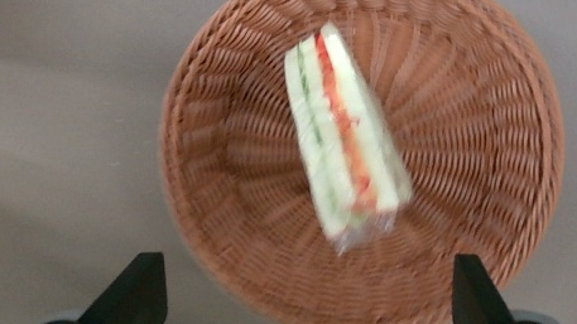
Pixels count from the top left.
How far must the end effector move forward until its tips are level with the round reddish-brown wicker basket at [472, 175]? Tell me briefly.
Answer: 23.0 centimeters in the pointing direction.
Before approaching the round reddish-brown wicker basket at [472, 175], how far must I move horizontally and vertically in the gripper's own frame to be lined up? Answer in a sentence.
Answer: The in-plane displacement from the gripper axis to the round reddish-brown wicker basket at [472, 175] amounts to 11.4 centimeters right and 4.4 centimeters down.
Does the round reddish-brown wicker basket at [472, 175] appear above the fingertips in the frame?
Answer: Yes.
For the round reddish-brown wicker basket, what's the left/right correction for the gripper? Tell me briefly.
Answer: 11.4 centimeters right, more or less.
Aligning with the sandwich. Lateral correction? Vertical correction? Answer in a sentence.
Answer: The move is 0.9 centimeters right and 0.4 centimeters up.
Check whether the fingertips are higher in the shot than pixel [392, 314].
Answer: Yes.
